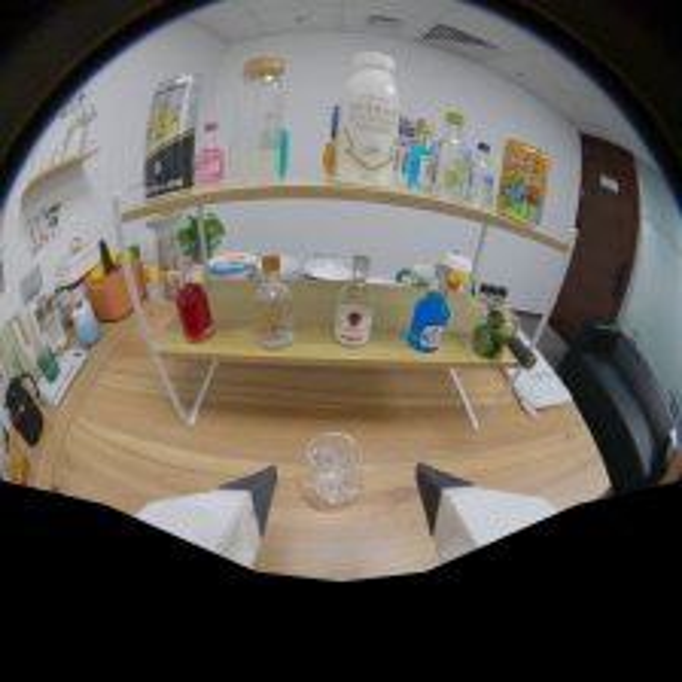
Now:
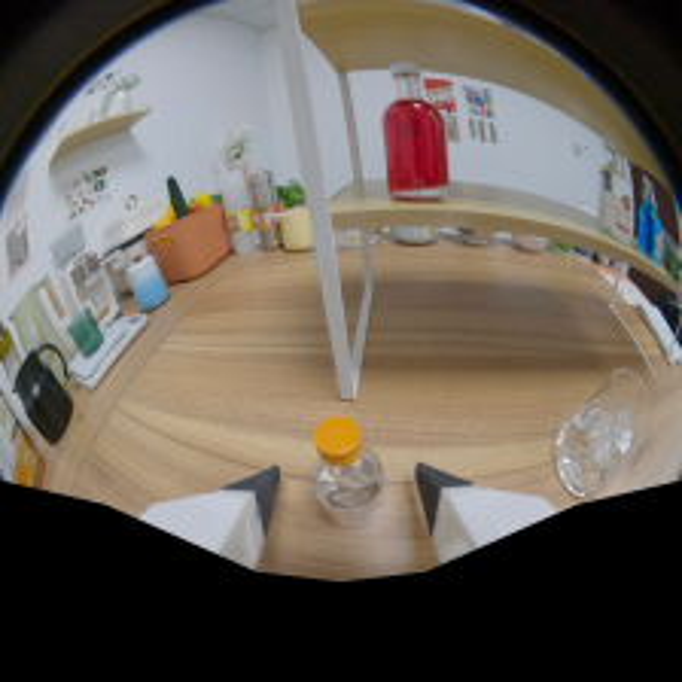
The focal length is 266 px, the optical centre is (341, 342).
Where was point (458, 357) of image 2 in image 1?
[257, 405]
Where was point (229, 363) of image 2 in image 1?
[135, 398]
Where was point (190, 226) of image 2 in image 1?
[115, 280]
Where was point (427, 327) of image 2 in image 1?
[248, 382]
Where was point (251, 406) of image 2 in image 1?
[145, 426]
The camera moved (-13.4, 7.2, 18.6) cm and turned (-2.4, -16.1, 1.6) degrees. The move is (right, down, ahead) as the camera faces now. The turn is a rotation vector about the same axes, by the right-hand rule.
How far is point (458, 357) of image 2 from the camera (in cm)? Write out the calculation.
In image 1: (257, 405)
Lens distortion: too large to triangulate
Depth by eye ≈ 25.5 cm
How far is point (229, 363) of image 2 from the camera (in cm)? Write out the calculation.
In image 1: (135, 398)
Lens distortion: too large to triangulate
Depth by eye ≈ 29.3 cm
